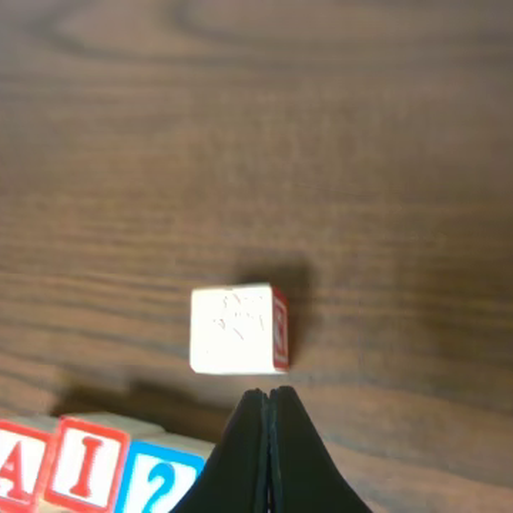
**Tell me the distance from the viewpoint to the red-edged block at [4, 479].**
16.9 centimeters

**Would a ruler show the cube at [240, 314] as wider than 7 centimeters?**
no

